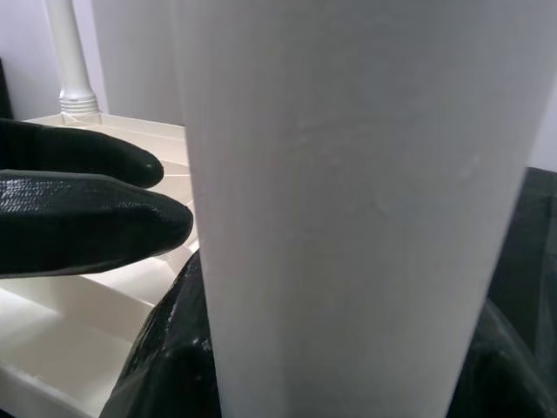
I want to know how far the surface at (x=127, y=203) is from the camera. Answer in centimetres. 9 centimetres.
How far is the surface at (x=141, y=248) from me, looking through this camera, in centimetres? 9 centimetres.
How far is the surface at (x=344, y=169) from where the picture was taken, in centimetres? 4 centimetres.
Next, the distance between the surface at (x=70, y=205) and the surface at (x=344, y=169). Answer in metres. 0.07 metres.
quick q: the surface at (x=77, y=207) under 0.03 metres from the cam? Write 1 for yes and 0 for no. 0
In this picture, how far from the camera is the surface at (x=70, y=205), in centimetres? 8 centimetres.
